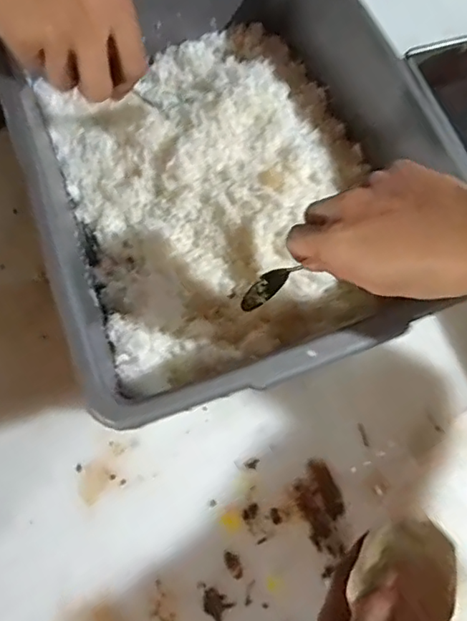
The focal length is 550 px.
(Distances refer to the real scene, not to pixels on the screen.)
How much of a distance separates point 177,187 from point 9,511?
0.282m

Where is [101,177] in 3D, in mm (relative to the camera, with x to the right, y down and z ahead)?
(-120, -122, 485)

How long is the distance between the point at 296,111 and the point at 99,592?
421 mm

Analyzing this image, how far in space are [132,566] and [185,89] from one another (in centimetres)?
41.7

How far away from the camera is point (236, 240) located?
18.72 inches

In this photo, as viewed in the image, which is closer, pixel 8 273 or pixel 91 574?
pixel 91 574

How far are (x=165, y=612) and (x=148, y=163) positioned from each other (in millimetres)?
352

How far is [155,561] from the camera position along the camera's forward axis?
419 millimetres

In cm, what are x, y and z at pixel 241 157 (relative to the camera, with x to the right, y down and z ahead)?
(0.7, -13.8, 47.4)

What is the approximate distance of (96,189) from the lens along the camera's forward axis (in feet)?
1.590

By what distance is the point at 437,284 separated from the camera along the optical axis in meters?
0.284

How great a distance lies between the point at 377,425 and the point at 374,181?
0.240 m

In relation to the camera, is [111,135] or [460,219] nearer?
[460,219]

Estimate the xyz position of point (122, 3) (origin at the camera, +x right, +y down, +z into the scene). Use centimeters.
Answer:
(-7.6, -21.1, 35.4)

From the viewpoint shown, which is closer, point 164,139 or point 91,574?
point 91,574

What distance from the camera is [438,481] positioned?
45.6cm

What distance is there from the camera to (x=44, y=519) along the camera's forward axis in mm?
421

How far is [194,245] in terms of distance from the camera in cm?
48.6

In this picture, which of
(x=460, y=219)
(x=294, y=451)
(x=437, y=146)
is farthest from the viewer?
(x=294, y=451)

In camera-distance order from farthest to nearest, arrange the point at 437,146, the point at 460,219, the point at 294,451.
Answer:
the point at 294,451 > the point at 437,146 > the point at 460,219

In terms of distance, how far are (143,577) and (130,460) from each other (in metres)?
0.079

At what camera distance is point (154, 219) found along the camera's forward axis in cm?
47.5

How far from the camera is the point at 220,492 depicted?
1.430 feet
